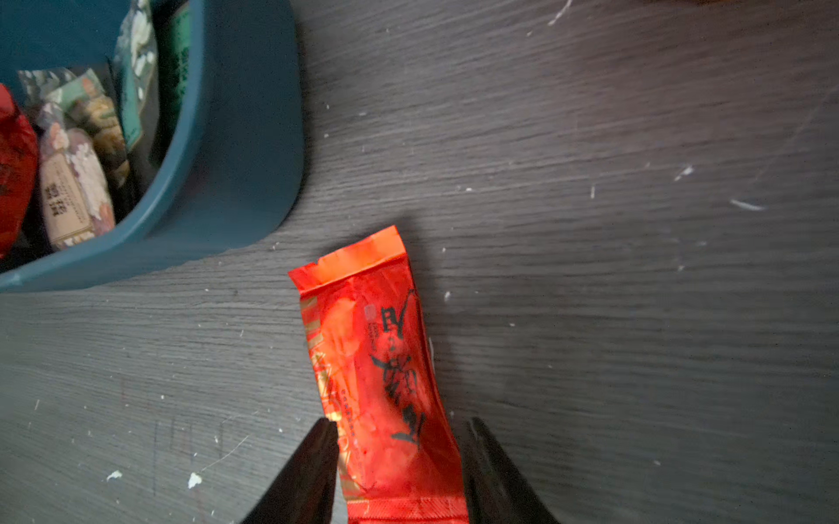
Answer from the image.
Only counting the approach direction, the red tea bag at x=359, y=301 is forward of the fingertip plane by 3.9 centimeters.
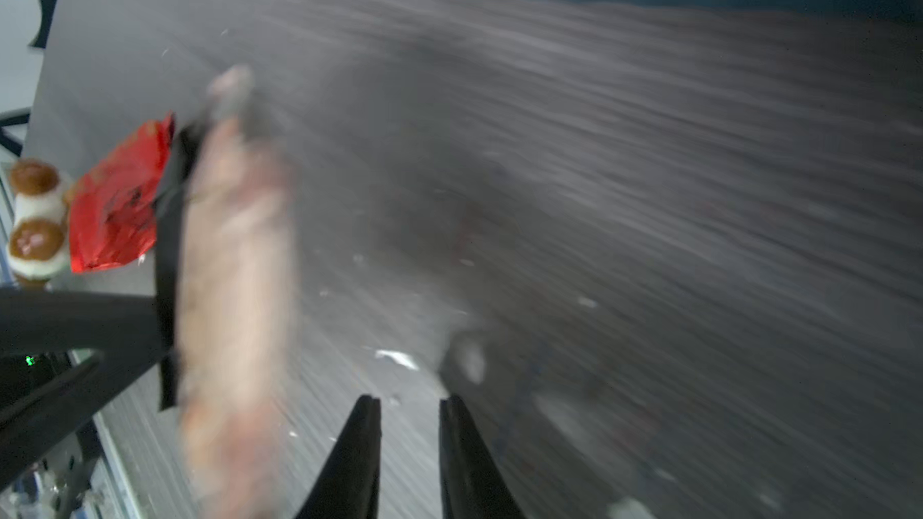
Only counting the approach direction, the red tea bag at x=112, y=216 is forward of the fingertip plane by 10.4 centimeters.
